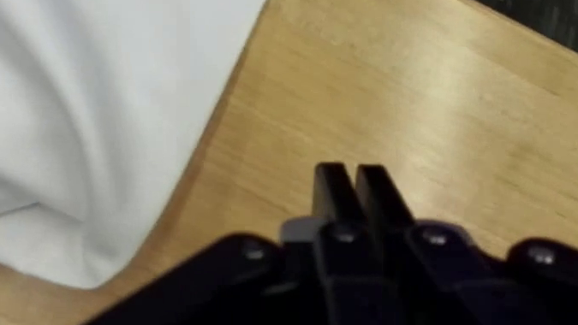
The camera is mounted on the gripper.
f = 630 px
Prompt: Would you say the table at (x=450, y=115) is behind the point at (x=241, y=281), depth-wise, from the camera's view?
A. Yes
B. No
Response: A.

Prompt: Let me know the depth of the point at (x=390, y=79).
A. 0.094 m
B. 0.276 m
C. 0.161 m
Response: B.

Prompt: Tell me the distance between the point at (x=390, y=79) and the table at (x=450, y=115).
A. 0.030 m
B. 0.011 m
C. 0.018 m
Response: A.

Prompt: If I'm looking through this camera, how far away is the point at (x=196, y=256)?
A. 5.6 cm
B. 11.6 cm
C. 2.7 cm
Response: B.

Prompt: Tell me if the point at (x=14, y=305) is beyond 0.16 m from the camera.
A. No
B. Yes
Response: B.

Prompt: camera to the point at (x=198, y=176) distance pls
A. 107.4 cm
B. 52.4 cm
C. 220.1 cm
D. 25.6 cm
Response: D.

